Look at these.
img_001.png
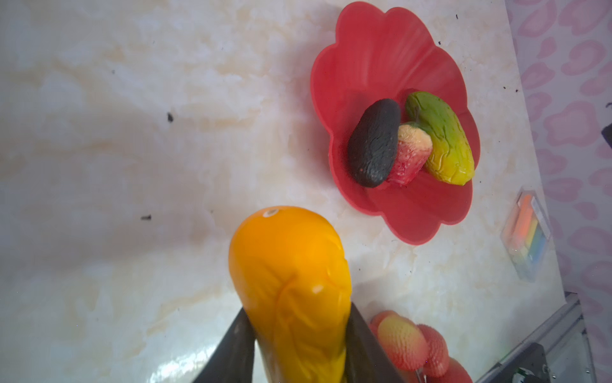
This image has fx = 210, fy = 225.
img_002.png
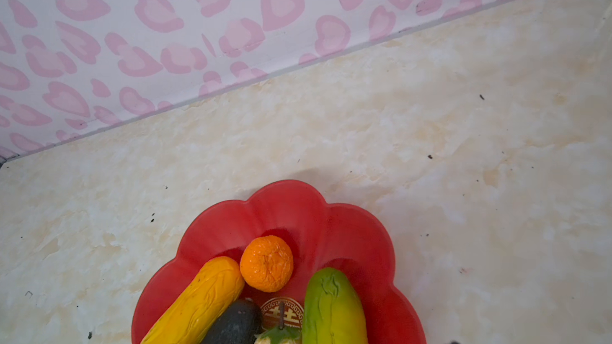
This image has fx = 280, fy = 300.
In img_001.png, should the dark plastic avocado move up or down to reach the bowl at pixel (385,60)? up
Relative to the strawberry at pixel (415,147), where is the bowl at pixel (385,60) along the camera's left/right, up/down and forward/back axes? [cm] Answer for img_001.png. left: 1.6 cm; up: 11.4 cm; forward: 4.2 cm
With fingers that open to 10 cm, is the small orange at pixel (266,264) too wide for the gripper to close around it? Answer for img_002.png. no
